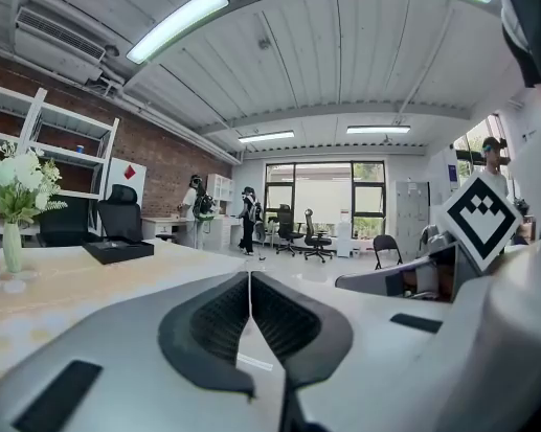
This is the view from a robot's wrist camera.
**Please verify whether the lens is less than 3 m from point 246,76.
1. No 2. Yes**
2.

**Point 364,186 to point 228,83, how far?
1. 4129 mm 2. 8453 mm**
1.

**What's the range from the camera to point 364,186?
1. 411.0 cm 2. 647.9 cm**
1.

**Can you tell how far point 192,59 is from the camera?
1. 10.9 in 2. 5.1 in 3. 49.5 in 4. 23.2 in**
3.

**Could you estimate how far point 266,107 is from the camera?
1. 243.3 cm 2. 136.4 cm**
1.

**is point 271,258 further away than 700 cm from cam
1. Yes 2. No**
2.

